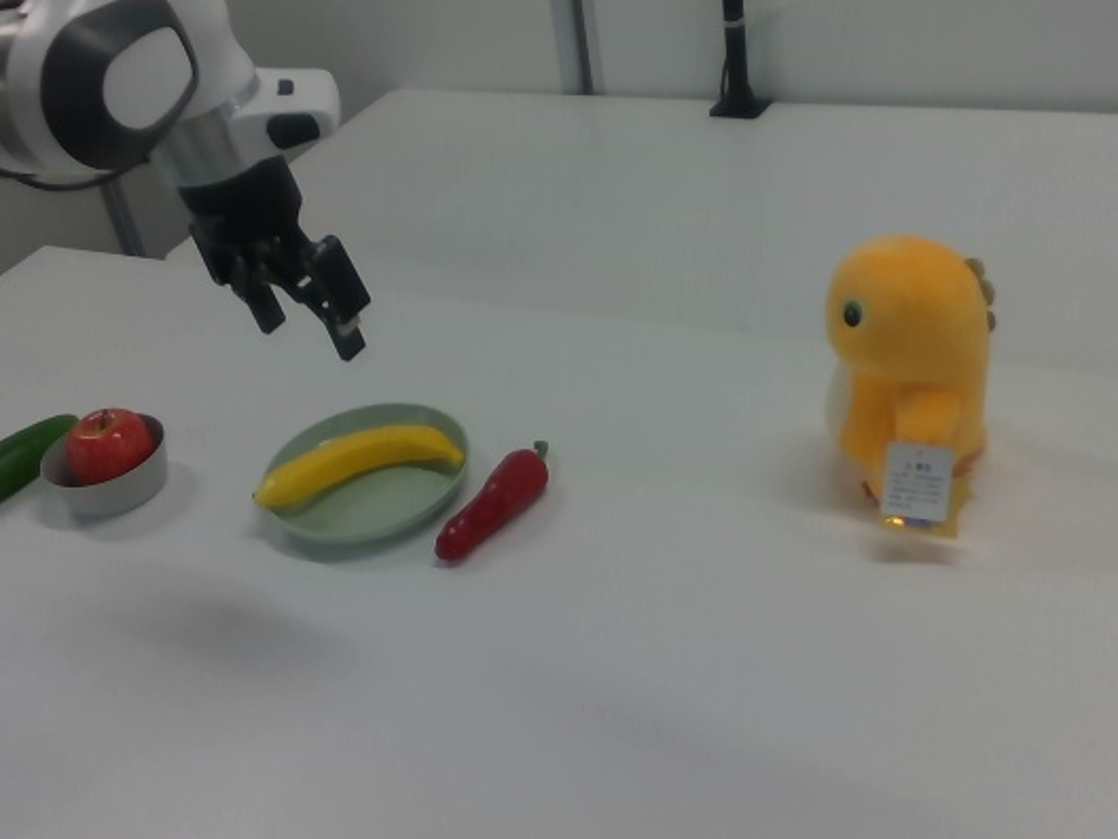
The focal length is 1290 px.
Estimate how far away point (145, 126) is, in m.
0.74
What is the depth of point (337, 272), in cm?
89.3
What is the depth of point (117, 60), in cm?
71.5
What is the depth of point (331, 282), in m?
0.89
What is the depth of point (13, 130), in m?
0.72
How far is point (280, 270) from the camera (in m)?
0.91
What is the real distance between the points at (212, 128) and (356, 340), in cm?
19.4
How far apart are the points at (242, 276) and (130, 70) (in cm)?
24.0
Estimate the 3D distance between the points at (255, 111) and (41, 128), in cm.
14.8
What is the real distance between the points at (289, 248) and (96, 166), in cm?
17.7
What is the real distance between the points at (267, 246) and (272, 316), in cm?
11.1
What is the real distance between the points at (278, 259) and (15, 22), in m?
0.24
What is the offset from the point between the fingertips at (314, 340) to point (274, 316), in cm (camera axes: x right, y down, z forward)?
-3.5, -1.9, 2.1
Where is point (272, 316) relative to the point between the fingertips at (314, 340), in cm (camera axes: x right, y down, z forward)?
-3.7, -1.9, 1.9
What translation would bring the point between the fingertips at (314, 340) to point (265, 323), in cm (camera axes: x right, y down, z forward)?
-4.1, -1.4, 1.6
